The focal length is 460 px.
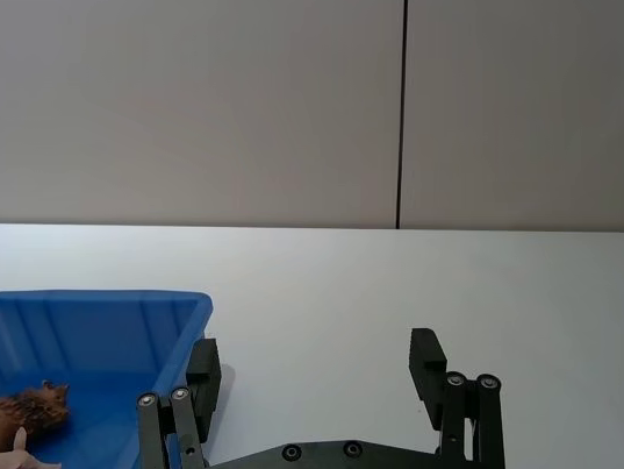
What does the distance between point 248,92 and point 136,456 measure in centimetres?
40.7

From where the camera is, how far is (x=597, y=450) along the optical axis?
11.21 inches

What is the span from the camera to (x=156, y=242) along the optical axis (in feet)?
1.825

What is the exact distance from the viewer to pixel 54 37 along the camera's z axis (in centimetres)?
51.3

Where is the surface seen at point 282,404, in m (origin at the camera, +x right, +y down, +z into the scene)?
(-0.021, 0.121, 0.328)

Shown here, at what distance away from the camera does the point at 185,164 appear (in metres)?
0.566

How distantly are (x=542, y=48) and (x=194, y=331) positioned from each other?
425 mm

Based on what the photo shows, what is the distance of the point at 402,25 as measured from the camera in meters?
0.466

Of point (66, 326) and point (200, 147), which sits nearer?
point (66, 326)

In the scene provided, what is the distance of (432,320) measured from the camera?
405mm

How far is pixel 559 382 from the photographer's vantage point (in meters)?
0.334

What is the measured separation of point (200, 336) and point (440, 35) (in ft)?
1.242

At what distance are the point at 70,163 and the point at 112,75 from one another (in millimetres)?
137

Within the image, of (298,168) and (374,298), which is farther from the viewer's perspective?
(298,168)

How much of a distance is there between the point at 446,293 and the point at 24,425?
354mm

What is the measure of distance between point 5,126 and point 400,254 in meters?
0.519

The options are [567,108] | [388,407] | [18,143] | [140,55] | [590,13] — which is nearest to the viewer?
[388,407]

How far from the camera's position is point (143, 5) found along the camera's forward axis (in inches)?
19.19

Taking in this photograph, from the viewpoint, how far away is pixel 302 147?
0.539 metres

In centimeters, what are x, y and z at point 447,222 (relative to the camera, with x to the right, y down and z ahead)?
(16.4, -1.4, 55.7)

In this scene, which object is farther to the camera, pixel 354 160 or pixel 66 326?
pixel 354 160

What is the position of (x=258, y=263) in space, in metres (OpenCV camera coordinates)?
(-0.059, 0.032, 0.503)

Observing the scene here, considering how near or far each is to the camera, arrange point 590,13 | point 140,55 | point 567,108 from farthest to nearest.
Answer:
point 140,55, point 567,108, point 590,13
